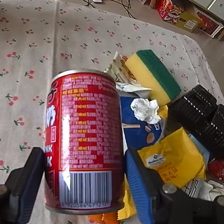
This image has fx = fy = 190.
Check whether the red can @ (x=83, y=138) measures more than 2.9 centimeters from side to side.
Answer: yes
